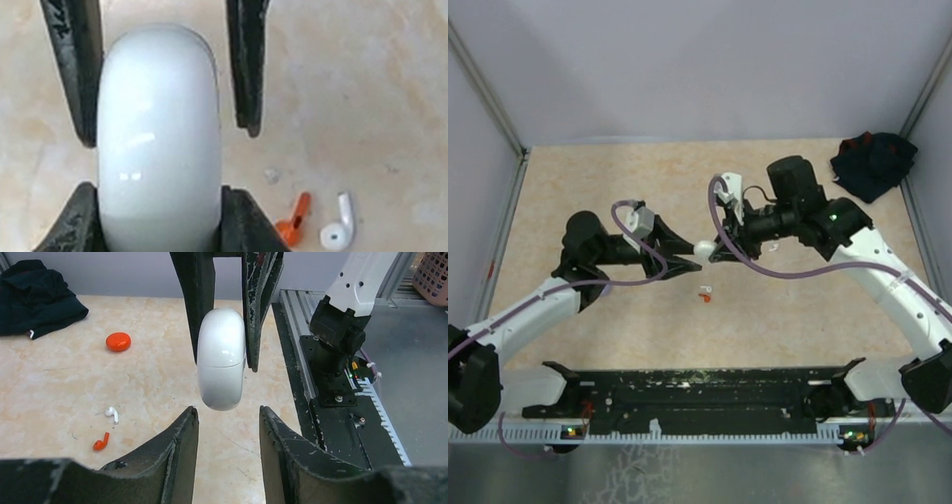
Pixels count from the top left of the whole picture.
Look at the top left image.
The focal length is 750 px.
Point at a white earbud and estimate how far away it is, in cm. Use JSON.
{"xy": [340, 229], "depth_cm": 40.3}
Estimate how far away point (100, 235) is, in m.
0.13
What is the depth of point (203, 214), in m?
0.13
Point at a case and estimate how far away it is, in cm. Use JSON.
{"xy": [161, 157], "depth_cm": 12.5}
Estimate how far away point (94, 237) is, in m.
0.12
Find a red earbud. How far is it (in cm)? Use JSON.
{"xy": [292, 218], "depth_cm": 40.9}
